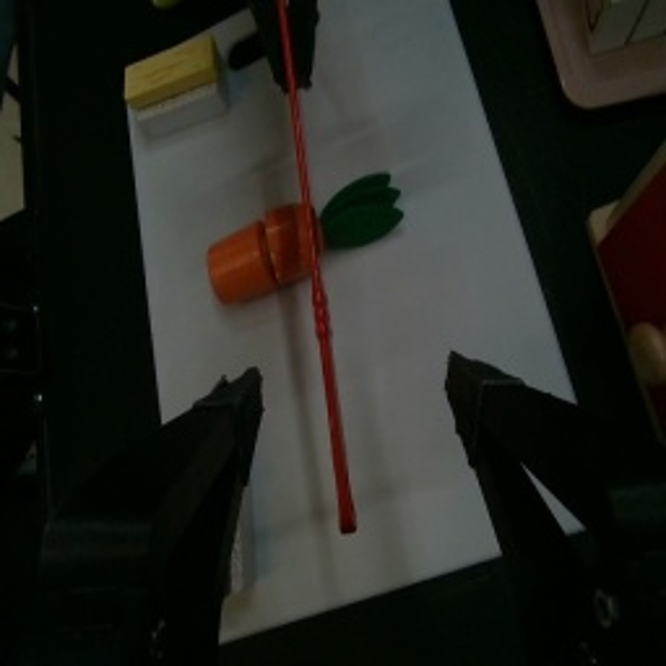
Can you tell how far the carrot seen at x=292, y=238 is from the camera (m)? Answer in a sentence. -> In camera coordinates, the carrot seen at x=292, y=238 has a depth of 0.26 metres.
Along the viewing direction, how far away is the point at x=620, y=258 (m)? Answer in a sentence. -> In this image, the depth of the point at x=620, y=258 is roughly 0.24 metres.
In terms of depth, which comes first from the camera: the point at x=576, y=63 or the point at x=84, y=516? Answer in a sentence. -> The nearer to the camera, of the point at x=576, y=63 and the point at x=84, y=516, is the point at x=84, y=516.
